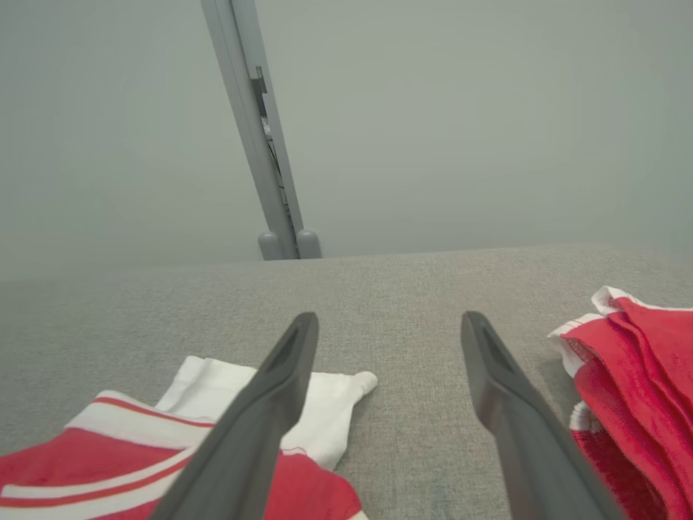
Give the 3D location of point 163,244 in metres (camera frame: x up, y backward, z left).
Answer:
(0.029, -0.727, 0.353)

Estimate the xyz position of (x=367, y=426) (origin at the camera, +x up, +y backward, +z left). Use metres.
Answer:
(-0.089, -0.183, -0.010)

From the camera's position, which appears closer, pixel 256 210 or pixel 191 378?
pixel 191 378

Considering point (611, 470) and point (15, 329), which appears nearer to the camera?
point (611, 470)

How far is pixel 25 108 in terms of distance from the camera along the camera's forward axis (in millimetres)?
611

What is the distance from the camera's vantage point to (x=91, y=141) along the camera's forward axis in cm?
63.1

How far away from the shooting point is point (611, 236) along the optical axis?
62.4 cm

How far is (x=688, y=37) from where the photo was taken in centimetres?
45.6

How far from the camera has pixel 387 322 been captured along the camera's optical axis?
0.26 m

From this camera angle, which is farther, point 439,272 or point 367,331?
point 439,272

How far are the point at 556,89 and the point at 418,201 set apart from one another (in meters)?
0.26

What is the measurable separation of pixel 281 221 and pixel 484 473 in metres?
0.59

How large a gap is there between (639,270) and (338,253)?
1.631ft

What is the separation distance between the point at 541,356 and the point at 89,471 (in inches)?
9.41

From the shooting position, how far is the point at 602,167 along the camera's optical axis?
56.3 centimetres

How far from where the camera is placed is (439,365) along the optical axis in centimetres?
21.3

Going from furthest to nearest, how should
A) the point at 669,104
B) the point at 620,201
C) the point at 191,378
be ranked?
the point at 620,201 → the point at 669,104 → the point at 191,378

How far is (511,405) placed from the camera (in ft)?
0.24

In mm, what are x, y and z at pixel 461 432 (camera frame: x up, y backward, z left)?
(-89, -173, -59)

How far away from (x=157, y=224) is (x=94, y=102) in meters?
0.21

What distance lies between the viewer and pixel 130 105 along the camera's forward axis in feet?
1.95

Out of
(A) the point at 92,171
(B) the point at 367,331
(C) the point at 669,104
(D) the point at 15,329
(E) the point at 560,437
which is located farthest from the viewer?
(A) the point at 92,171

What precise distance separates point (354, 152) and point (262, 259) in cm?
27.9
